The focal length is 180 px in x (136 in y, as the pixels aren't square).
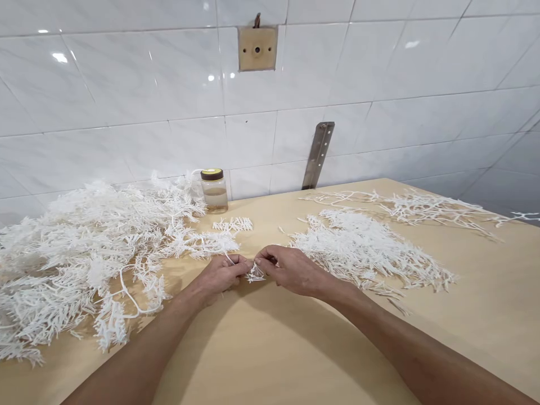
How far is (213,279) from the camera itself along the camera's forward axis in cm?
27.2

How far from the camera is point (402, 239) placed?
523 millimetres

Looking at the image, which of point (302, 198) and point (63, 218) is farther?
point (302, 198)

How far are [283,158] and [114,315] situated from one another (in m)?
0.67

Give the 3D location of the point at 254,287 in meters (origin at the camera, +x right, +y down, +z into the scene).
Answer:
(-0.030, 0.211, 0.340)

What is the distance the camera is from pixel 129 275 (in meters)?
0.32

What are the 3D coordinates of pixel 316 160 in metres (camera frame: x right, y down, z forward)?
(0.149, -0.191, 0.684)

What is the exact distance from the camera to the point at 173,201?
1.574ft

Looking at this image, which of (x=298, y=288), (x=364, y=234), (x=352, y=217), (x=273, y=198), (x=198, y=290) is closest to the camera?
(x=198, y=290)

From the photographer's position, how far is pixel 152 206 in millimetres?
406

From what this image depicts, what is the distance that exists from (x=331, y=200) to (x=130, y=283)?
65.8 cm

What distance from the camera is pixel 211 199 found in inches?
20.79

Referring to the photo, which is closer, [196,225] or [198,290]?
[198,290]

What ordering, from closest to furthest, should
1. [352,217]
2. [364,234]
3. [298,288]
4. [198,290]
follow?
[198,290]
[298,288]
[364,234]
[352,217]

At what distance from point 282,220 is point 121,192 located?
464 millimetres

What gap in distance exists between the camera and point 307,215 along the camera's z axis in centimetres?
59.0

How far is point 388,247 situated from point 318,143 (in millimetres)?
429

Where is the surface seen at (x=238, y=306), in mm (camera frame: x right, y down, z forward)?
(-55, 245, 312)

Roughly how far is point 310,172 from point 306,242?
374mm

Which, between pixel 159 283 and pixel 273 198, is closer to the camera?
pixel 159 283

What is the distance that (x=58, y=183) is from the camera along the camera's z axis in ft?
1.19

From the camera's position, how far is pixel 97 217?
10.94 inches

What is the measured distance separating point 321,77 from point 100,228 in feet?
2.34
